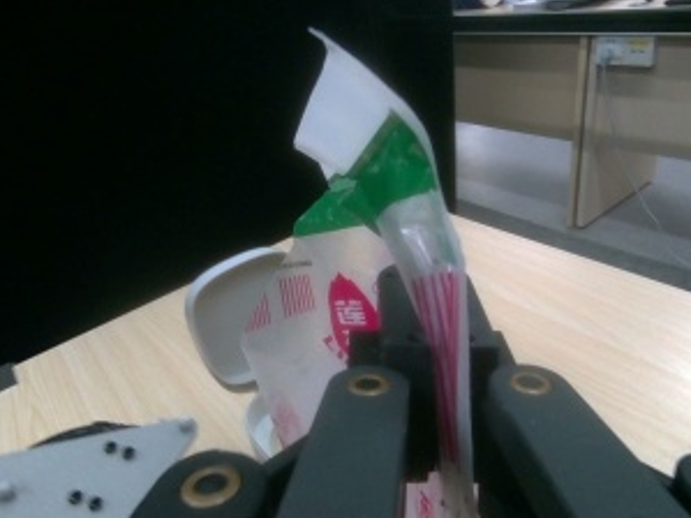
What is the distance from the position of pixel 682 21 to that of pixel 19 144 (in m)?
1.60

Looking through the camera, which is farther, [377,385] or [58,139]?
[58,139]

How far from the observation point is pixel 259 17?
3.868 ft

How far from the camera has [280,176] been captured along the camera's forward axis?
1326 millimetres

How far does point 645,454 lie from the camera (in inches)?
13.04

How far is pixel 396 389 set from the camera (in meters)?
0.07

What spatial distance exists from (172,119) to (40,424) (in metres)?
0.85

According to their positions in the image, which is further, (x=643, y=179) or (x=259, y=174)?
(x=643, y=179)

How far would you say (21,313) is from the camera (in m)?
1.15

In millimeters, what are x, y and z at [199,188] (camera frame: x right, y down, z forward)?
(-349, -170, 1236)

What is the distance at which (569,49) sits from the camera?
157.4 centimetres

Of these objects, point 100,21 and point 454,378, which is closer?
point 454,378

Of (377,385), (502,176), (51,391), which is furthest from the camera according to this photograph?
(502,176)

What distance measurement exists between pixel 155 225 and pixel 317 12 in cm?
64.8

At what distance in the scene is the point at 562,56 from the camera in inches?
63.09

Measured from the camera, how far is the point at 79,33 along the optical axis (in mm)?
1026

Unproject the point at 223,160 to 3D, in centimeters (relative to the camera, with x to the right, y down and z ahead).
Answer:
(-29.6, -23.9, 124.5)

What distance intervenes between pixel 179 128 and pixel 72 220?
1.016 ft

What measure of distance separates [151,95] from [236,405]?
2.957 feet

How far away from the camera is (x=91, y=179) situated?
1.12m

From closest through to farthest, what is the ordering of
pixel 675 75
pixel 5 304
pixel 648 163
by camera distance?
pixel 5 304 < pixel 675 75 < pixel 648 163

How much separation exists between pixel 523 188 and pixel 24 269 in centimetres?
184.7

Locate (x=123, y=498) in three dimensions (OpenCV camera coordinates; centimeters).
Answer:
(-8.0, 8.7, 18.4)
